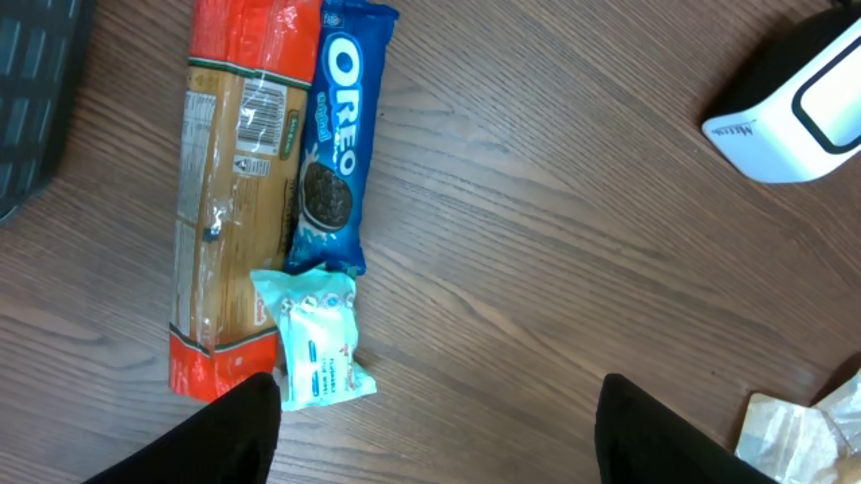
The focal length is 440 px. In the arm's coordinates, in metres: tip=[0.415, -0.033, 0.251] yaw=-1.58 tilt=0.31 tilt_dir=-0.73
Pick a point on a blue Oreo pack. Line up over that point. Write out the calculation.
Blue Oreo pack: pixel (345, 88)
Spot straight below the gripper: (364, 217)
Error right in the picture ≈ -0.012 m
Error up in the picture ≈ 0.089 m
Picture right, in the arm's axes = (cos(yaw), sin(yaw)) = (cos(-1.58), sin(-1.58)) = (-0.009, -1.000)
Picture up, in the arm's axes = (-sin(yaw), cos(yaw)) = (1.000, -0.009)
Move = error right × picture right + error up × picture up = -0.012 × (-0.009, -1.000) + 0.089 × (1.000, -0.009) = (0.089, 0.011) m
Goal = tip + move = (0.415, -0.033) + (0.089, 0.011) = (0.504, -0.022) m
Length of the move = √(0.089² + 0.011²) = 0.090 m
Lined up before moving (within 0.02 m)? 0.090 ≥ 0.02, so no
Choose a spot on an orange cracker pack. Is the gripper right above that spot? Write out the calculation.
Orange cracker pack: pixel (256, 35)
Spot straight below the gripper: (364, 217)
Error right in the picture ≈ -0.063 m
Error up in the picture ≈ 0.116 m
Picture right, in the arm's axes = (cos(yaw), sin(yaw)) = (cos(-1.58), sin(-1.58)) = (-0.009, -1.000)
Picture up, in the arm's axes = (-sin(yaw), cos(yaw)) = (1.000, -0.009)
Move = error right × picture right + error up × picture up = -0.063 × (-0.009, -1.000) + 0.116 × (1.000, -0.009) = (0.117, 0.062) m
Goal = tip + move = (0.415, -0.033) + (0.117, 0.062) = (0.532, 0.029) m
Length of the move = √(0.117² + 0.062²) = 0.132 m
Lined up (within 0.02 m)? 0.132 ≥ 0.02, so no
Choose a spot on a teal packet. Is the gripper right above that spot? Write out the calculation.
Teal packet: pixel (310, 300)
Spot straight below the gripper: (364, 217)
Error right in the picture ≈ -0.041 m
Error up in the picture ≈ -0.052 m
Picture right, in the arm's axes = (cos(yaw), sin(yaw)) = (cos(-1.58), sin(-1.58)) = (-0.009, -1.000)
Picture up, in the arm's axes = (-sin(yaw), cos(yaw)) = (1.000, -0.009)
Move = error right × picture right + error up × picture up = -0.041 × (-0.009, -1.000) + (-0.052) × (1.000, -0.009) = (-0.052, 0.041) m
Goal = tip + move = (0.415, -0.033) + (-0.052, 0.041) = (0.363, 0.008) m
Length of the move = √((-0.052)² + 0.041²) = 0.066 m
Lined up (within 0.02 m)? 0.066 ≥ 0.02, so no
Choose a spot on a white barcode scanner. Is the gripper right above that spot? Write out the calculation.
White barcode scanner: pixel (782, 127)
Spot straight below the gripper: (364, 217)
Error right in the picture ≈ 0.306 m
Error up in the picture ≈ 0.069 m
Picture right, in the arm's axes = (cos(yaw), sin(yaw)) = (cos(-1.58), sin(-1.58)) = (-0.009, -1.000)
Picture up, in the arm's axes = (-sin(yaw), cos(yaw)) = (1.000, -0.009)
Move = error right × picture right + error up × picture up = 0.306 × (-0.009, -1.000) + 0.069 × (1.000, -0.009) = (0.066, -0.307) m
Goal = tip + move = (0.415, -0.033) + (0.066, -0.307) = (0.481, -0.340) m
Length of the move = √(0.066² + (-0.307)²) = 0.314 m
Lined up (within 0.02 m)? 0.314 ≥ 0.02, so no
